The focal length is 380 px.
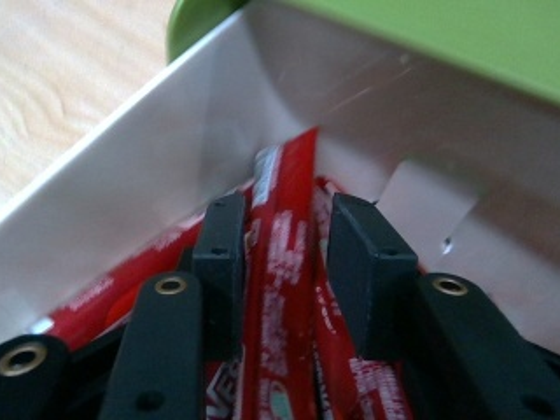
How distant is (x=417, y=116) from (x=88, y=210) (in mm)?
91

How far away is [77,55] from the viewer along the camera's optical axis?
0.271 m

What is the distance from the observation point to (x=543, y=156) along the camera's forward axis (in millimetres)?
99

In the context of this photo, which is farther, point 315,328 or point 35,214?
point 315,328

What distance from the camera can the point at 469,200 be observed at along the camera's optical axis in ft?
0.406

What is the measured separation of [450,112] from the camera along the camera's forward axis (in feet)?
0.341

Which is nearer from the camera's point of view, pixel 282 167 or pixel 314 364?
pixel 314 364

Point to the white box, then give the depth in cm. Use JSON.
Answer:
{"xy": [97, 217], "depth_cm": 8.8}

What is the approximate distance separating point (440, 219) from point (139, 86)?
0.697 ft

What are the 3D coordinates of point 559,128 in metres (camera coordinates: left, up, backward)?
(-0.063, 0.018, -0.091)

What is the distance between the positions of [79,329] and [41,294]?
0.48 inches

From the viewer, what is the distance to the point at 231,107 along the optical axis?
0.386 ft

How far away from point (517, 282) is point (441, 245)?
0.089 feet

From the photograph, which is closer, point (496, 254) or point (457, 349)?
point (457, 349)

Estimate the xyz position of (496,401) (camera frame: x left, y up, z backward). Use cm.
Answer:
(-2.6, -2.3, -4.8)

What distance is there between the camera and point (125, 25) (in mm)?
293

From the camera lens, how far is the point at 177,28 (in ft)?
0.289

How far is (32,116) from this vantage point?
0.237 meters
